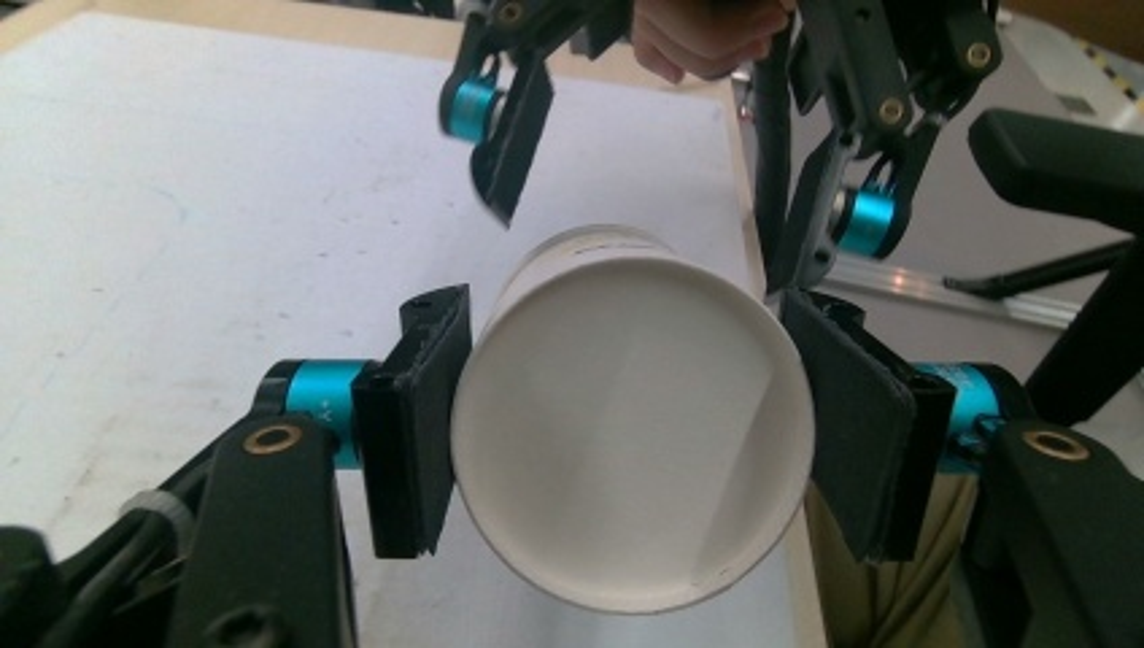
the paper cup at (632, 419), width
Use cm.
5.2 centimetres.
What's the depth of the paper cup at (632, 419) in this frame? Use cm.
8.5 centimetres.
